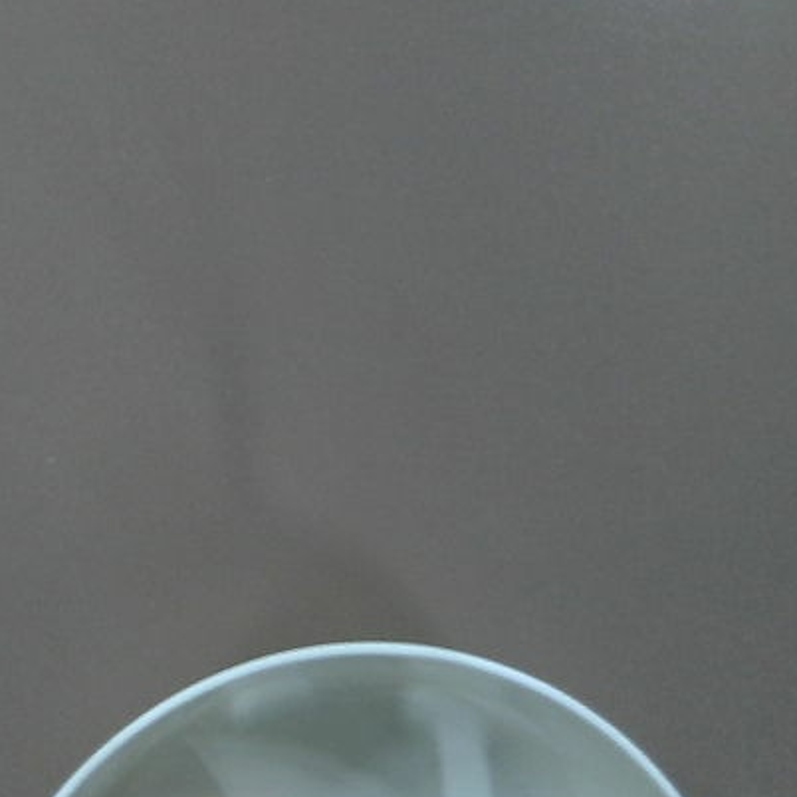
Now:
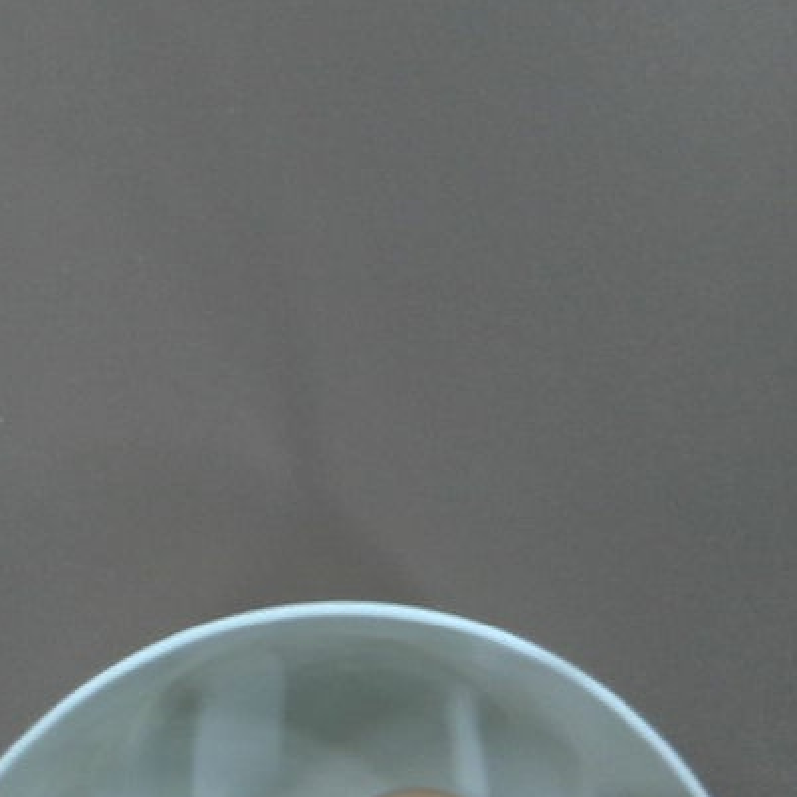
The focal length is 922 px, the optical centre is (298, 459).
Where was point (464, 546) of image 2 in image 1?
[476, 585]
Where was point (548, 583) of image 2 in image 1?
[551, 621]
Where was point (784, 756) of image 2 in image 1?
[763, 783]
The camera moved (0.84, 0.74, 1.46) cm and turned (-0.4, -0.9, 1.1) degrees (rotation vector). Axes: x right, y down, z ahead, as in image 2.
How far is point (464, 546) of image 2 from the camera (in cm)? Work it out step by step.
Same point in image 1: (476, 585)
Lens distortion: small
Corrected for the turn = (476, 585) rotated by (0.4, 0.9, -1.1) degrees = (493, 575)
Disparity in x = 493 − 464 = 29 px
Pixels from centre = 493 − 298 = 195 px
Depth = (focal length × move right − pixels from centre × move ahead) ÷ disparity = (922 × 0.84 − 195 × 1.46) ÷ 29 = (774.48 − 284.7) ÷ 29 = 489.78 ÷ 29 = 16.9 cm
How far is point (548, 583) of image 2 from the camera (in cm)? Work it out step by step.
Same point in image 1: (551, 621)
Lens distortion: small
Corrected for the turn = (551, 621) rotated by (0.4, 0.9, -1.1) degrees = (569, 610)
Disparity in y = 610 − 583 = 27 px
Pixels from centre = 610 − 459 = 151 px
Depth = (focal length × move down − pixels from centre × move ahead) ÷ disparity = (922 × 0.74 − 151 × 1.46) ÷ 27 = (682.28 − 220.46) ÷ 27 = 461.82 ÷ 27 = 17.1 cm
